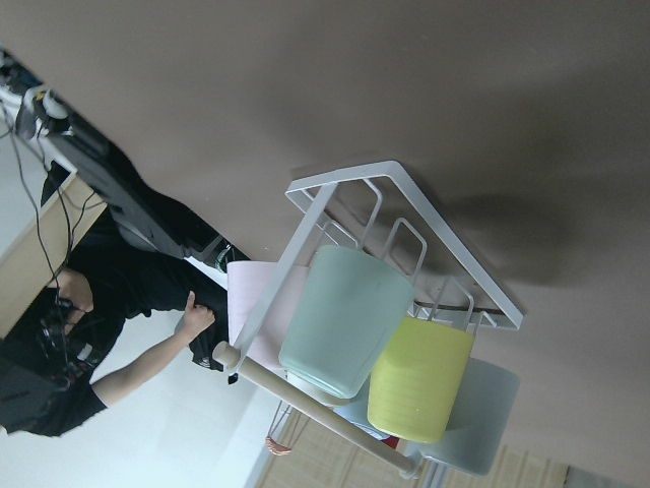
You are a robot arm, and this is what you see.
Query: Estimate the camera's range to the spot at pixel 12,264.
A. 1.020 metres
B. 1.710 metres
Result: A. 1.020 metres
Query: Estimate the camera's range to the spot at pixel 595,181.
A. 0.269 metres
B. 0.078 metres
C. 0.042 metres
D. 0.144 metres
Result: A. 0.269 metres
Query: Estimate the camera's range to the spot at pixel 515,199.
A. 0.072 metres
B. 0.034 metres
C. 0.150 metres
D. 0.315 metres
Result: D. 0.315 metres
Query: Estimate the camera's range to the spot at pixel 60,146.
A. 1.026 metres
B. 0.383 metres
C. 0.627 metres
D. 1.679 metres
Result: C. 0.627 metres
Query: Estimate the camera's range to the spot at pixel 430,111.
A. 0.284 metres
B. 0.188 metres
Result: A. 0.284 metres
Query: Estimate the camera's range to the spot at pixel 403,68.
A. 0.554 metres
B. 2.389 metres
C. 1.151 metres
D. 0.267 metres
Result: D. 0.267 metres
